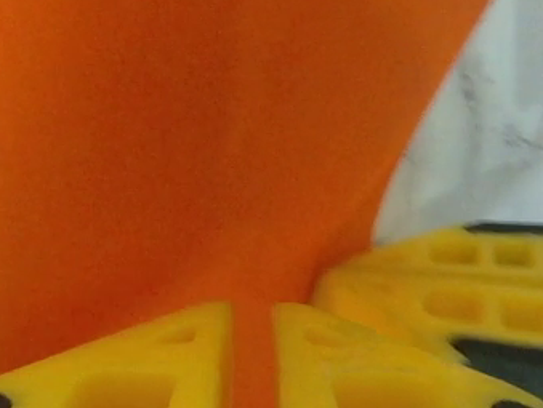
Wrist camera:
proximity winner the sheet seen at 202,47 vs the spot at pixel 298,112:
sheet seen at 202,47
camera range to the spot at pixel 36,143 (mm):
83
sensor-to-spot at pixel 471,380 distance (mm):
71
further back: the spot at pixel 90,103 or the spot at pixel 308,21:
spot at pixel 308,21
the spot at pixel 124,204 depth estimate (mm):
96
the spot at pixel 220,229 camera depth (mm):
111
